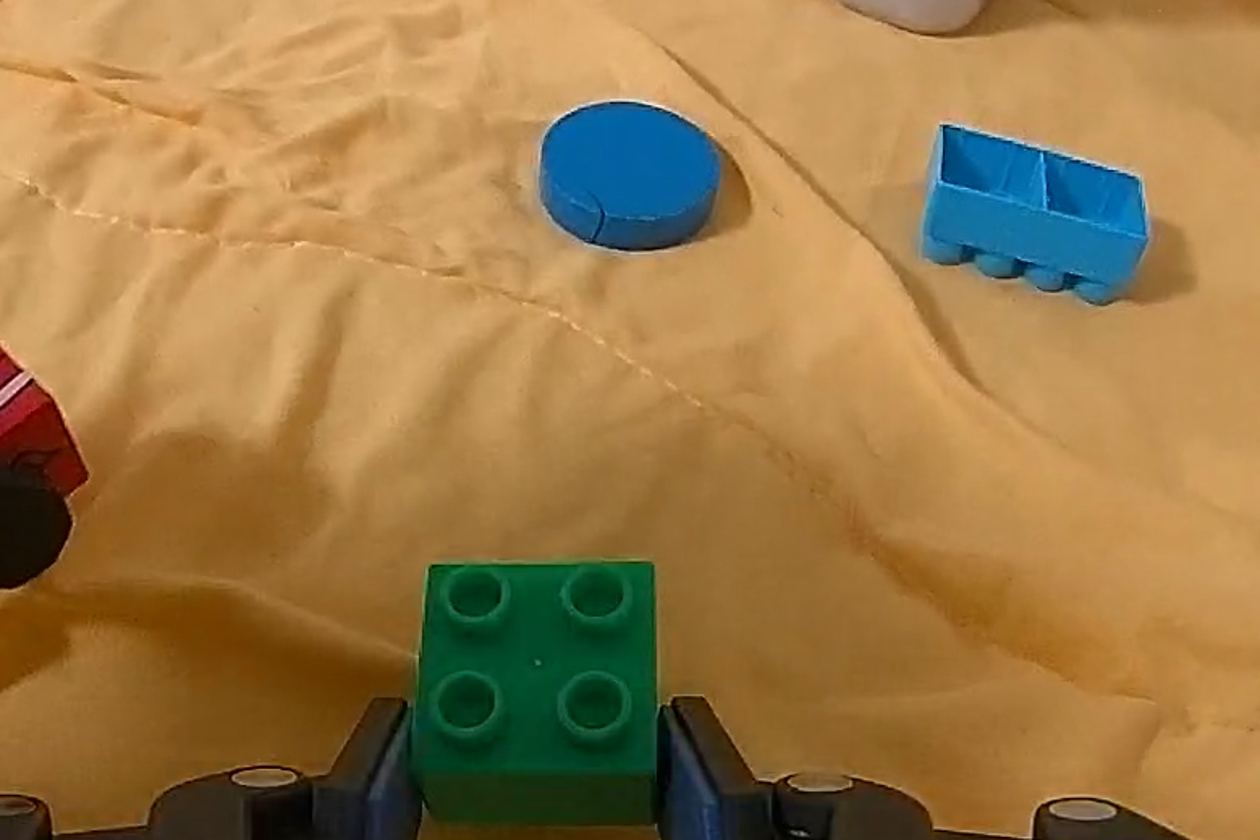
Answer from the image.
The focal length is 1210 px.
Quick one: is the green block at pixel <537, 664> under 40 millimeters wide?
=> yes
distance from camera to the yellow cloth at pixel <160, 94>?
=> ~270 millimeters
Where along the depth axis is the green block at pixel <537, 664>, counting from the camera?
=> ~136 millimeters
